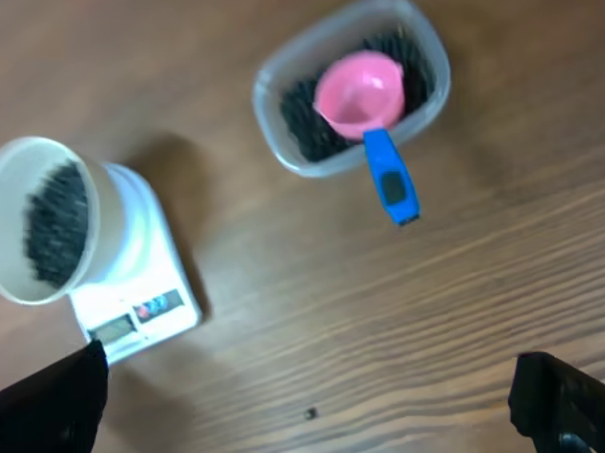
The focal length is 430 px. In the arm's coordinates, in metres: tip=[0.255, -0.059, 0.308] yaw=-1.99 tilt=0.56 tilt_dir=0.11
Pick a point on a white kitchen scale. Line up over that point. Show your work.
White kitchen scale: at (136, 307)
Going straight down, the gripper lands at: (421, 266)
Gap right in the picture ~ -0.310 m
Gap up in the picture ~ -0.054 m
Picture right, in the arm's axes = (cos(yaw), sin(yaw)) = (cos(-1.99), sin(-1.99)) = (-0.407, -0.913)
Picture up, in the arm's axes = (-sin(yaw), cos(yaw)) = (0.913, -0.407)
Move = gap right * picture right + gap up * picture up = -0.310 * (-0.407, -0.913) + (-0.054) * (0.913, -0.407) = (0.077, 0.305) m
New position = tip + move = (0.255, -0.059) + (0.077, 0.305) = (0.332, 0.246) m
Distance to move = sqrt(0.077**2 + 0.305**2) = 0.315 m
Lined up before the move (within 0.02 m)? 0.315 >= 0.02, so no
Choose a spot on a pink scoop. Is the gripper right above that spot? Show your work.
Pink scoop: at (361, 87)
Going straight down, the gripper lands at: (421, 266)
Gap right in the picture ~ -0.047 m
Gap up in the picture ~ 0.159 m
Picture right, in the arm's axes = (cos(yaw), sin(yaw)) = (cos(-1.99), sin(-1.99)) = (-0.407, -0.913)
Picture up, in the arm's axes = (-sin(yaw), cos(yaw)) = (0.913, -0.407)
Move = gap right * picture right + gap up * picture up = -0.047 * (-0.407, -0.913) + 0.159 * (0.913, -0.407) = (0.164, -0.022) m
New position = tip + move = (0.255, -0.059) + (0.164, -0.022) = (0.419, -0.081) m
Distance to move = sqrt(0.164**2 + (-0.022)**2) = 0.165 m
Lined up (within 0.02 m)? 0.165 >= 0.02, so no
